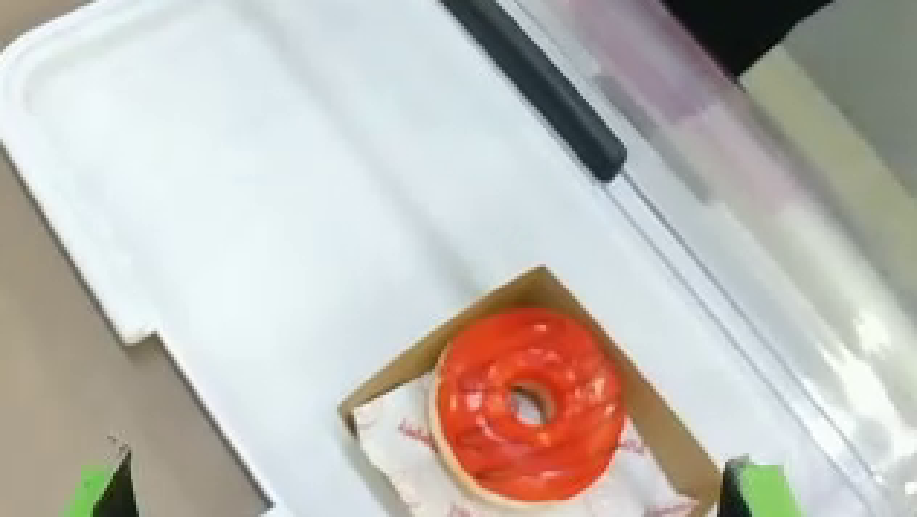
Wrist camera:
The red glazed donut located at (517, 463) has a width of 8.9 centimeters.
